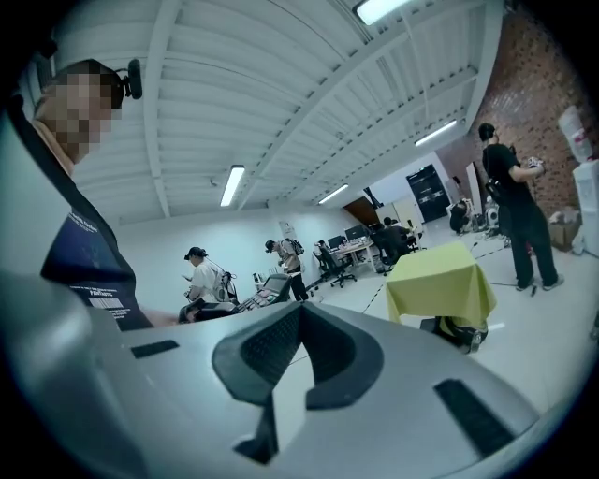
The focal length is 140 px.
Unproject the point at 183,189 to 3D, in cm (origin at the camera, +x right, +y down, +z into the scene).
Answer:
(-226.6, -92.3, 222.8)

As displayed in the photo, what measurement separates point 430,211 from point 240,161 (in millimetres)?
9561

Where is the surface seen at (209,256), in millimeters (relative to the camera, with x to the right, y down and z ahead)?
(-2040, 451, 2843)

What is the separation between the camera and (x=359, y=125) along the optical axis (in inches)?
83.96

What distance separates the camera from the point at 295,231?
14.510 feet

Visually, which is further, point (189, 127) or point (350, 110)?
point (350, 110)

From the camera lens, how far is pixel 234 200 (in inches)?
135.23

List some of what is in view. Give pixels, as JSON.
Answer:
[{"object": "table", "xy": [440, 281]}]

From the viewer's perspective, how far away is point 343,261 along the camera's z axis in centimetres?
347.2

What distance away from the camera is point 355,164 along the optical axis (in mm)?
3648

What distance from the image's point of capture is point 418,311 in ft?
2.46

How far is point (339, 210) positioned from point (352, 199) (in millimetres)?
844

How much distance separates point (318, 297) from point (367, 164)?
400.3 centimetres

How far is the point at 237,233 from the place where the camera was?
11.212 ft

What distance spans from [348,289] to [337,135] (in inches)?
124.74

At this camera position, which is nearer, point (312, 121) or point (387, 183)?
point (312, 121)

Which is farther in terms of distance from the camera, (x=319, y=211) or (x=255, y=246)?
(x=319, y=211)

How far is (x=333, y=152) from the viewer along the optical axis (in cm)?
281.2
